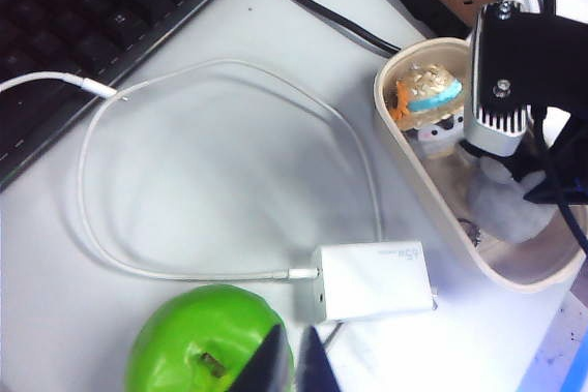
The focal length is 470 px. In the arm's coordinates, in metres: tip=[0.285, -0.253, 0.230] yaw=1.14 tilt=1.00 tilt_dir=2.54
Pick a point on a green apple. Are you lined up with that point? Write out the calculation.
Green apple: pixel (199, 340)
Spot straight below the gripper: (231, 365)
Error right in the picture ≈ -0.020 m
Error up in the picture ≈ 0.007 m
Picture right, in the arm's axes = (cos(yaw), sin(yaw)) = (cos(1.14), sin(1.14)) = (0.418, 0.909)
Picture up, in the arm's axes = (-sin(yaw), cos(yaw)) = (-0.909, 0.418)
Move = error right * picture right + error up * picture up = -0.020 * (0.418, 0.909) + 0.007 * (-0.909, 0.418) = (-0.015, -0.015) m
Target = tip + move = (0.285, -0.253) + (-0.015, -0.015) = (0.270, -0.268) m
Length of the move = sqrt((-0.015)^2 + (-0.015)^2) = 0.021 m
Lined up (within 0.02 m)? 0.021 >= 0.02, so no
